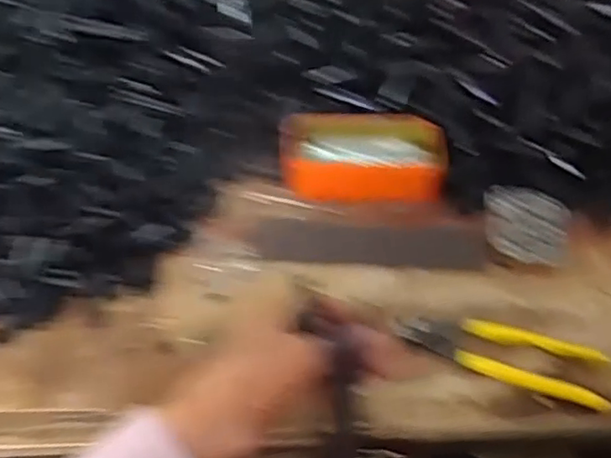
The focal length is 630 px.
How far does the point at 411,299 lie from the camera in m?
0.56

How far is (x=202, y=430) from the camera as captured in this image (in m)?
0.34

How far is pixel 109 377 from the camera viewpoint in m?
0.50

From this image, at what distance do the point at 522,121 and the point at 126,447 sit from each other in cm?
49.8

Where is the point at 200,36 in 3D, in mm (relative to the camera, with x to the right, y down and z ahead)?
(-119, -217, 716)

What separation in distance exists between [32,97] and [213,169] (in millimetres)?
186

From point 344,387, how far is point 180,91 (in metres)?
0.41

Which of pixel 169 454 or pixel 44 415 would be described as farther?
pixel 44 415

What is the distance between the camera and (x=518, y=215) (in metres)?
0.59

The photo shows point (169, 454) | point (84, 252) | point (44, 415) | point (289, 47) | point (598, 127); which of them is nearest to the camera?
point (169, 454)

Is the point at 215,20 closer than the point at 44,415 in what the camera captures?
No

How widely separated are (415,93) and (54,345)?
1.392ft

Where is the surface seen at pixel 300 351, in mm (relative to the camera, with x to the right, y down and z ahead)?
(-3, 75, 388)

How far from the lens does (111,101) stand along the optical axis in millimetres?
636

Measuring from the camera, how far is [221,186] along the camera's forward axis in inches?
25.48

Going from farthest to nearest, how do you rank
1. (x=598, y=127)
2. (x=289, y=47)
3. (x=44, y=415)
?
(x=289, y=47) > (x=598, y=127) > (x=44, y=415)

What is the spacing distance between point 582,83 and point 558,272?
20.8cm

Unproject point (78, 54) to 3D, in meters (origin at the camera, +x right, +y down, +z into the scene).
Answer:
(-0.237, -0.183, 0.666)

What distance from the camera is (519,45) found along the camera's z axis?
0.64 metres

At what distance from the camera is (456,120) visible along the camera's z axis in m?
0.63

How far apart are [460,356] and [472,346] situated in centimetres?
1.4

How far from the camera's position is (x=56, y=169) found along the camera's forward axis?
58.2 cm

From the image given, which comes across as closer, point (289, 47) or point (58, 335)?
point (58, 335)
